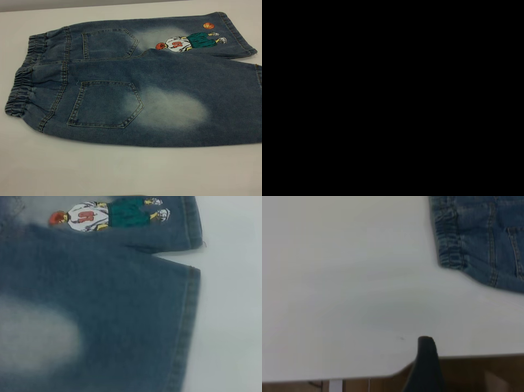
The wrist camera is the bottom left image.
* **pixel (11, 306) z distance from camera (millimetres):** 528
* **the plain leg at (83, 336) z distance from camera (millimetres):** 489
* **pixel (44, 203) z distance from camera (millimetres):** 643
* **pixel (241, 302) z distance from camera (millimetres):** 498
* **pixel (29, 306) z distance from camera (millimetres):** 524
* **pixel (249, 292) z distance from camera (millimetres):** 506
